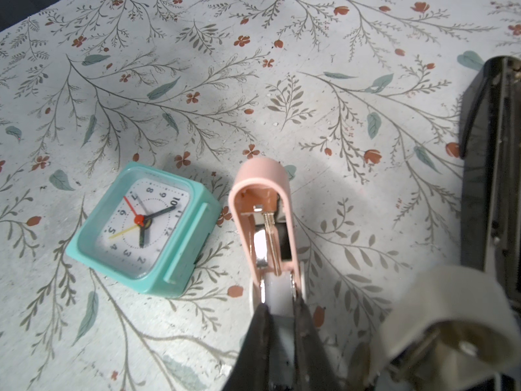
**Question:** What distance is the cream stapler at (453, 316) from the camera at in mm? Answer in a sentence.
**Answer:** In camera coordinates, the cream stapler at (453, 316) has a depth of 55 millimeters.

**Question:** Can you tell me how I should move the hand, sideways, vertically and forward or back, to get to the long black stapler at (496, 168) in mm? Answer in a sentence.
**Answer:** The three-part move needed to put the fingertips on the long black stapler at (496, 168) is 112 millimeters right, 46 millimeters up and 43 millimeters forward.

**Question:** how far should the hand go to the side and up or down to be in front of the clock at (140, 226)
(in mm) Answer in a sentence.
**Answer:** To point right at the clock at (140, 226), I need to shift 79 millimeters left and 14 millimeters up.

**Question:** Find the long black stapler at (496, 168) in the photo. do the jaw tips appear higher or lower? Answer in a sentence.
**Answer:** In the photo, the jaw tips appear lower than the long black stapler at (496, 168).

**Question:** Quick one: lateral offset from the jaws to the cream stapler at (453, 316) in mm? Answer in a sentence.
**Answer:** Relative to the jaws, the side-to-side position of the cream stapler at (453, 316) is 44 millimeters right.

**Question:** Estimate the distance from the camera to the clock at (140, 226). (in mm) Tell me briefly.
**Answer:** The clock at (140, 226) is at a depth of 125 millimeters.

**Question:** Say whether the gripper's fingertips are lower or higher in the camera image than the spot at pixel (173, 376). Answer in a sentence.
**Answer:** The gripper's fingertips are higher in the camera image.

